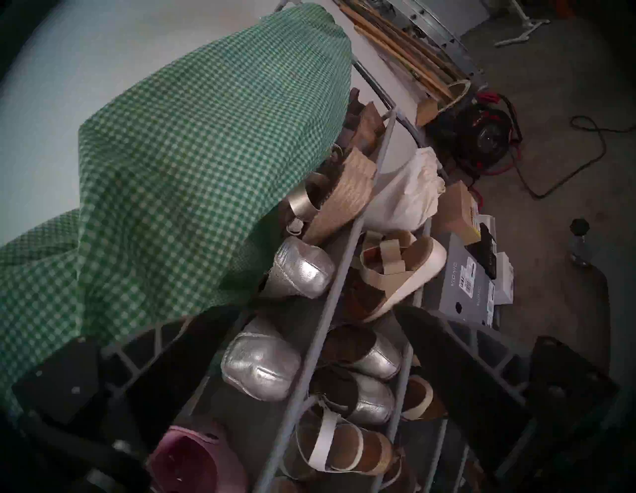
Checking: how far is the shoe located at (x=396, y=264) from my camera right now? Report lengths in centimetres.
It's about 39.0 cm away.
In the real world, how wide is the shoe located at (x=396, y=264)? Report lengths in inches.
It measures about 7.6 in.
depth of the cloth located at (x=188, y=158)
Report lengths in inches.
Roughly 6.6 in from the viewpoint.
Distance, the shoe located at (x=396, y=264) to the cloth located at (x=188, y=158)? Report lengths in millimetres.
That's roughly 330 mm.
